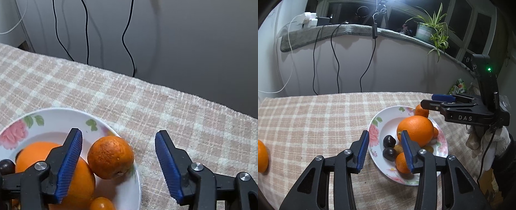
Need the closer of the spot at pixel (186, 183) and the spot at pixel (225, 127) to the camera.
the spot at pixel (186, 183)
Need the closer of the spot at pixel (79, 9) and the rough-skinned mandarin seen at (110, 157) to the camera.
the rough-skinned mandarin seen at (110, 157)
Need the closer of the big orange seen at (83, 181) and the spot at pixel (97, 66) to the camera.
the big orange seen at (83, 181)
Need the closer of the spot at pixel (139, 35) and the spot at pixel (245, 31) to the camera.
the spot at pixel (245, 31)
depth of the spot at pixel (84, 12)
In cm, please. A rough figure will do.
39 centimeters
